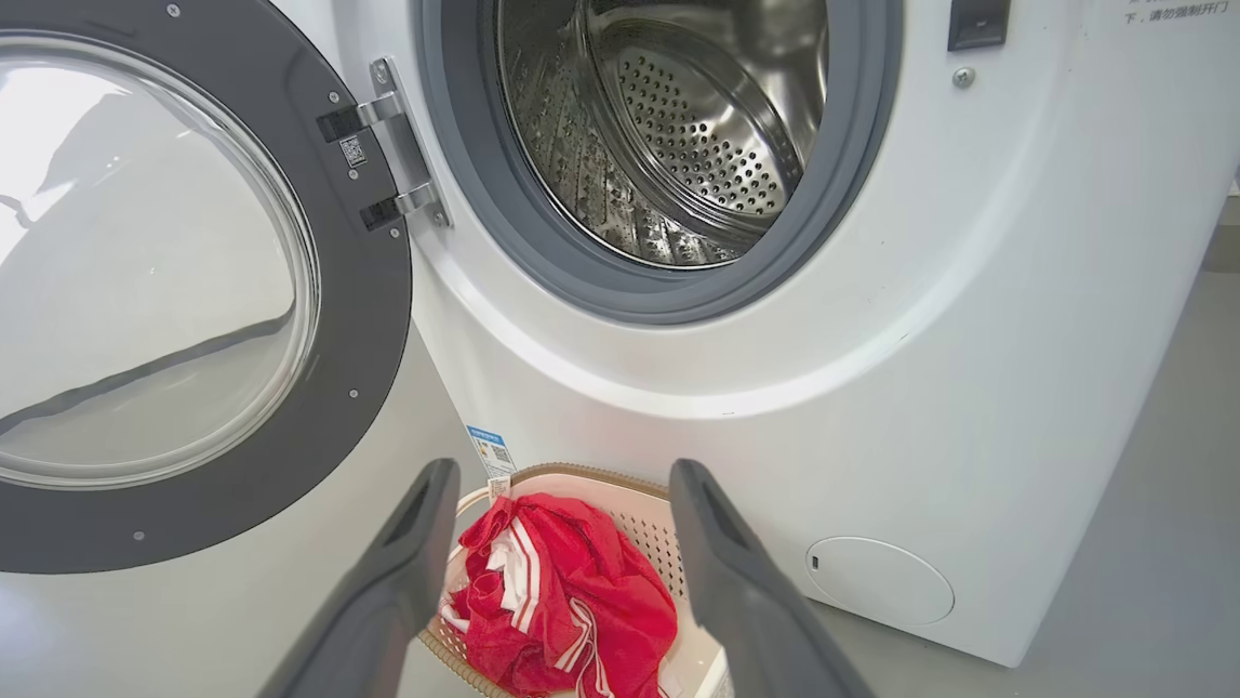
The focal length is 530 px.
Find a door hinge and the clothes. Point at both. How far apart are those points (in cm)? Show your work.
Door hinge: at (403, 147), depth ≈ 42.8 cm
Clothes: at (559, 606), depth ≈ 42.9 cm
Difference in the image plane ≈ 39.5 cm
Depth difference = 42.9 - 42.8 = 0.1 cm
Straight-line distance = sqrt(difference in the image plane^2 + depth difference^2) = sqrt(39.5^2 + 0.1^2) = 39.5 cm
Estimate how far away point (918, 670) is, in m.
0.407
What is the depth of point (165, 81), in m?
0.329
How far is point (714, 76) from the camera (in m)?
0.513
